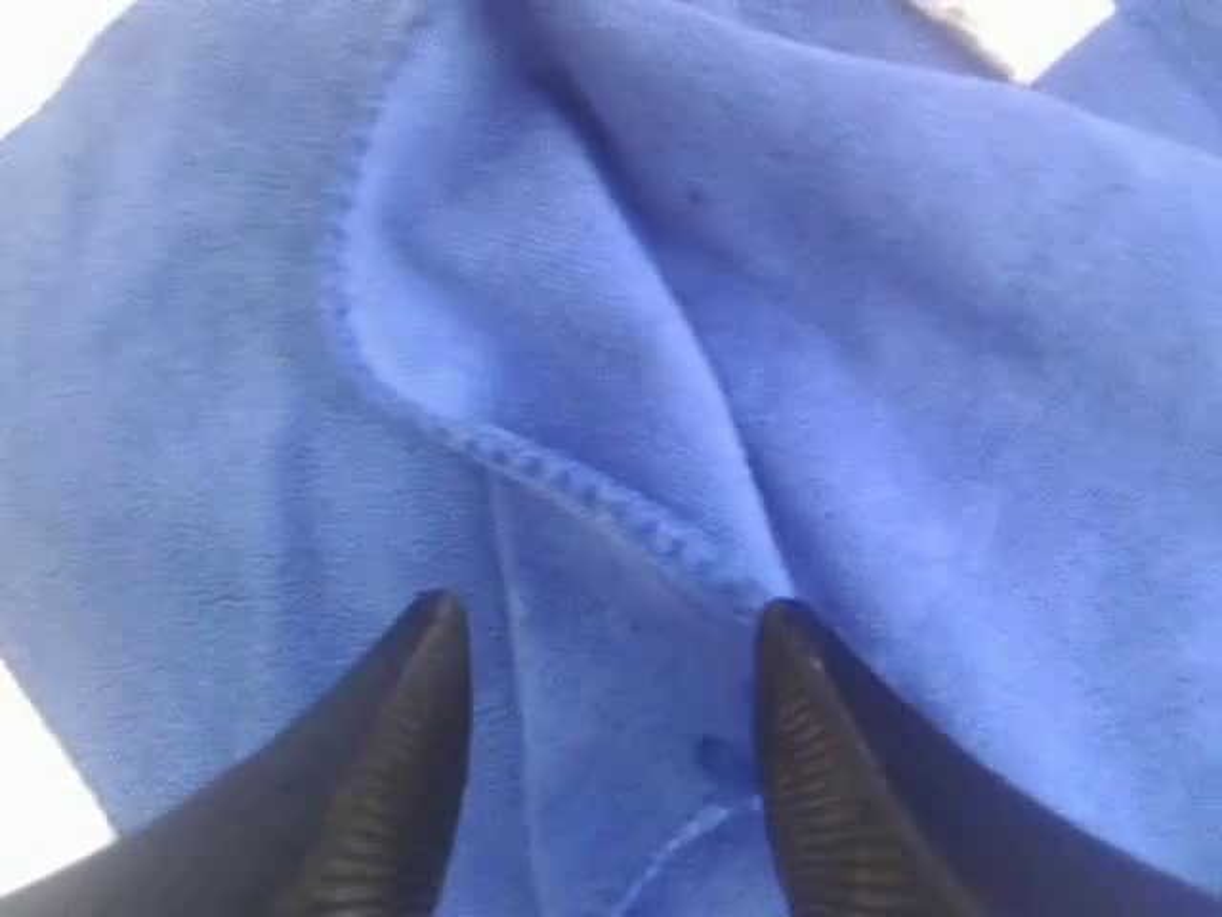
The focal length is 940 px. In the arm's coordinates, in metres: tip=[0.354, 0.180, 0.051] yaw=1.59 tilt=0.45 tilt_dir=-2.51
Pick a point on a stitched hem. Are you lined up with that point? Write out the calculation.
Stitched hem: at (573, 486)
Going straight down, the gripper lands at: (649, 625)
Error right in the image ≈ -0.012 m
Error up in the image ≈ 0.022 m
Image right, in the arm's axes = (cos(yaw), sin(yaw)) = (cos(1.59), sin(1.59)) = (-0.019, 1.000)
Image up, in the arm's axes = (-sin(yaw), cos(yaw)) = (-1.000, -0.019)
Move = error right * image right + error up * image up = -0.012 * (-0.019, 1.000) + 0.022 * (-1.000, -0.019) = (-0.022, -0.012) m
Goal = tip + move = (0.354, 0.180) + (-0.022, -0.012) = (0.332, 0.168) m
Length of the move = sqrt((-0.022)^2 + (-0.012)^2) = 0.025 m
Lined up (within 0.02 m)? 0.025 >= 0.02, so no
